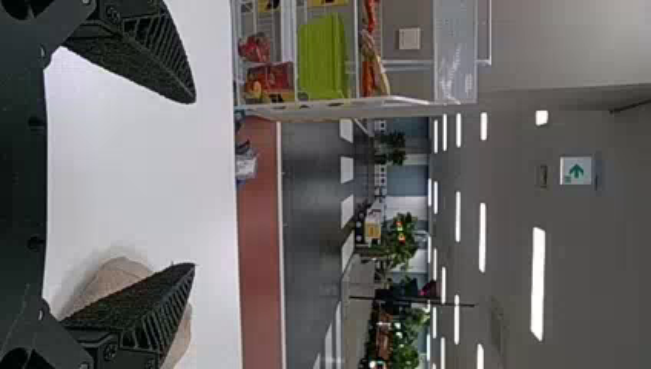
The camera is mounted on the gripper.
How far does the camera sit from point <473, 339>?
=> Somewhere near 6.677 meters.
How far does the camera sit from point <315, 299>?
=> Somewhere near 4.544 meters.
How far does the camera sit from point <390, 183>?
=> Somewhere near 10.075 meters.
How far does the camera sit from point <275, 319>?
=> Somewhere near 3.059 meters.
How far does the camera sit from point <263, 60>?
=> Somewhere near 1.523 meters.
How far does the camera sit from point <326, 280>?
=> Somewhere near 5.225 meters.
